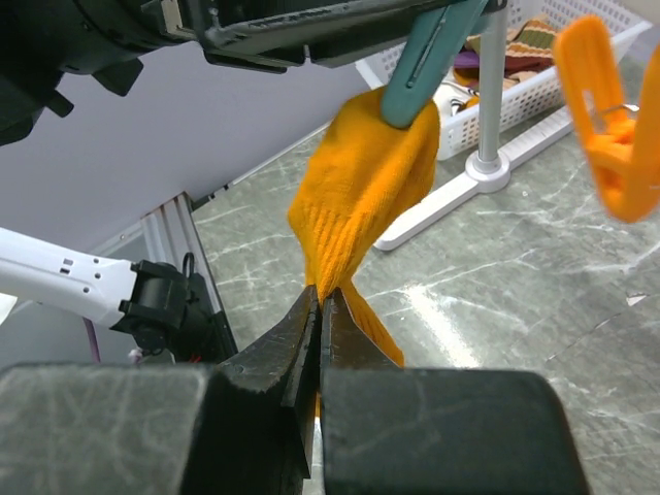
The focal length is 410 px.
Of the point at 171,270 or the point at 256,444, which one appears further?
the point at 171,270

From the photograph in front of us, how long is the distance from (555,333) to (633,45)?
45.8 centimetres

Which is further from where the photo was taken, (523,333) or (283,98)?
(283,98)

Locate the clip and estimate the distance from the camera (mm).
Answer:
(423,62), 133 mm

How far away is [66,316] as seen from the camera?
672 millimetres

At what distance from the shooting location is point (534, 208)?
513 millimetres

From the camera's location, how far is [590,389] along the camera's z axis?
393 millimetres

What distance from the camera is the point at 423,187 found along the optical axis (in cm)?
14.5

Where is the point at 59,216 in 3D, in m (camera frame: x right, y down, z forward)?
(-0.464, -0.049, 0.669)

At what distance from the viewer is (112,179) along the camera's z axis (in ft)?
2.192

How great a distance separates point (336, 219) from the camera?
13.3 cm

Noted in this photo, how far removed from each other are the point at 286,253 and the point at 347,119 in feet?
1.538

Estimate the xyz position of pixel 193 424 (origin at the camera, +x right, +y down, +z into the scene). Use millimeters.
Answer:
(-11, 14, 31)

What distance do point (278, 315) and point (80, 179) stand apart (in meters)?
0.398

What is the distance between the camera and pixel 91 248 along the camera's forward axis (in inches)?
29.05

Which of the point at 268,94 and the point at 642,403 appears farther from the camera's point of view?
the point at 268,94

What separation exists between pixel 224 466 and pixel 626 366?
47.2 cm

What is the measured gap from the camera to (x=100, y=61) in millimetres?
191
